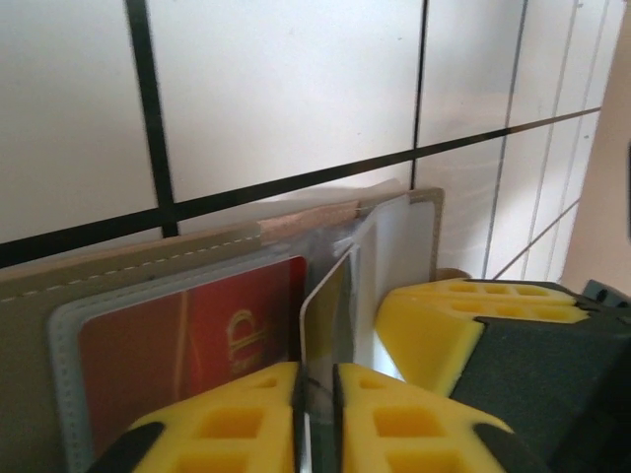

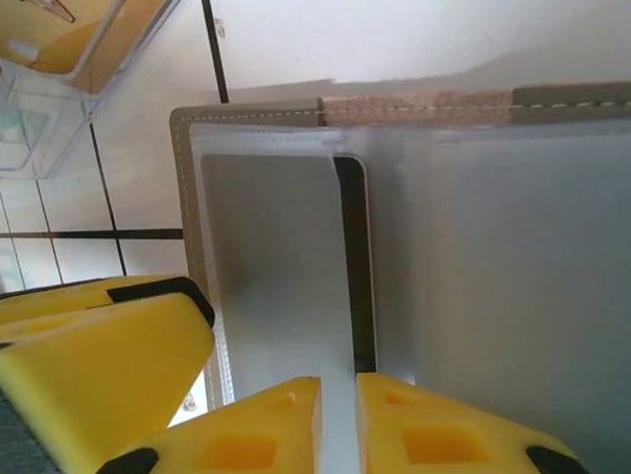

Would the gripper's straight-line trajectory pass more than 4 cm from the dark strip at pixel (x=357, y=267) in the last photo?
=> no
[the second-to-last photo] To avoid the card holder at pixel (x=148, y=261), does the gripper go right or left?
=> right
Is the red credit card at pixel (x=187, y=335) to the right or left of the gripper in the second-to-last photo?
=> left
